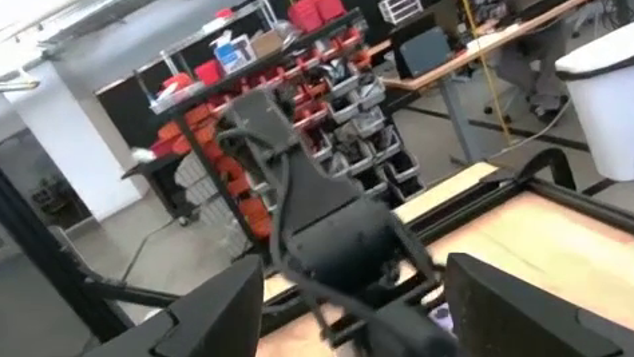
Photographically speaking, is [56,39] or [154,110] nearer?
[154,110]

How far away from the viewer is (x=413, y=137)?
12.263ft

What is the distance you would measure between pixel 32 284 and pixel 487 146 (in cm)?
267.1

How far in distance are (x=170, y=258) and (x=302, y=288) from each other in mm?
3677

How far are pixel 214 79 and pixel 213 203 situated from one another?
88.5 cm

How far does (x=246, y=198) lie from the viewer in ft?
9.010

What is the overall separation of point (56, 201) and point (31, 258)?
15.495ft

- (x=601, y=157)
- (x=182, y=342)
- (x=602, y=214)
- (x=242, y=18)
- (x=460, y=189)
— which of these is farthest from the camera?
(x=242, y=18)

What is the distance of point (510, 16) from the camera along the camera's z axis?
239.5cm

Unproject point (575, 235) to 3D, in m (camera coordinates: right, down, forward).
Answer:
(0.357, 0.080, 0.595)

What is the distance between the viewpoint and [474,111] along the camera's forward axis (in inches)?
139.46

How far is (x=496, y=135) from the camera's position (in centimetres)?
300.2

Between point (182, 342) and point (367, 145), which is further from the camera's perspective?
point (367, 145)

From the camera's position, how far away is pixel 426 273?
0.266 metres

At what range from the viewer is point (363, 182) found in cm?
241.0

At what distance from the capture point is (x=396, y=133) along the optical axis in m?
2.404

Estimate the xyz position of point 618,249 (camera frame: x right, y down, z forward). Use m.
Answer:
(0.377, 0.089, 0.538)

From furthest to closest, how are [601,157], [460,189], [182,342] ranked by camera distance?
1. [601,157]
2. [460,189]
3. [182,342]

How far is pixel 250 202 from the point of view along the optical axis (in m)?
2.730

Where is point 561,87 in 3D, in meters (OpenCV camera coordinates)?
(1.519, -0.564, 2.724)

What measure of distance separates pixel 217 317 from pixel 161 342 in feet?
0.035

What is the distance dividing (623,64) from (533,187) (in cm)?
140.2

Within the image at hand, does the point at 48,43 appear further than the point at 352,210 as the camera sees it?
Yes
